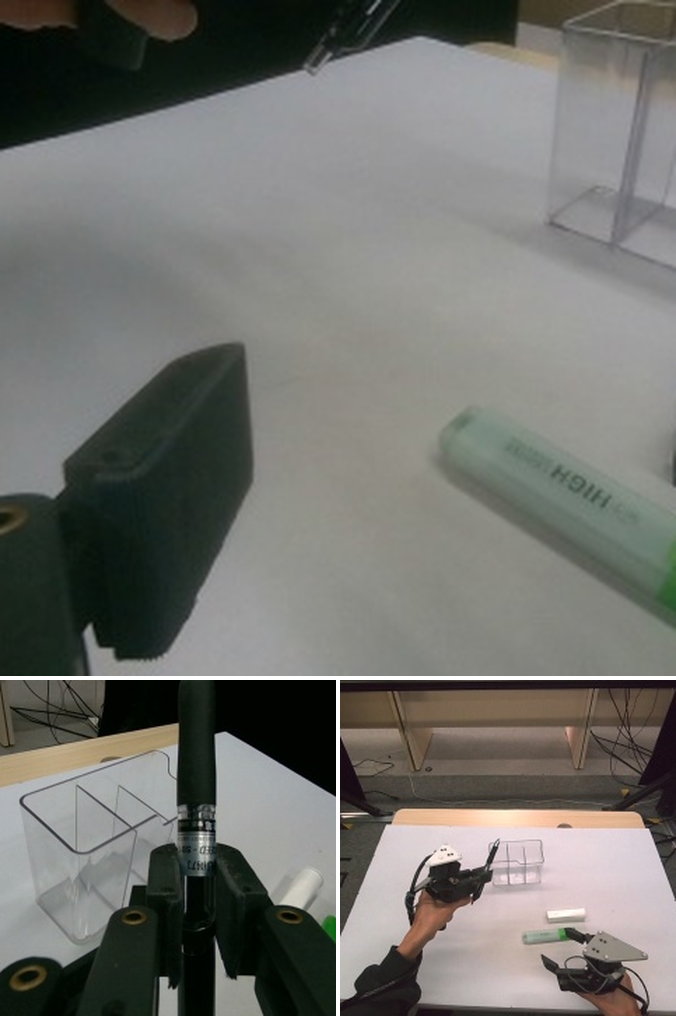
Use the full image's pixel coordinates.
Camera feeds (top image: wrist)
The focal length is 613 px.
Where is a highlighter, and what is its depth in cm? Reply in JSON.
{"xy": [598, 514], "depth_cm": 18.1}
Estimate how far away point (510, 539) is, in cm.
19.2
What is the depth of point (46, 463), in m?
0.223
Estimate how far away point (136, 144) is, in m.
0.443
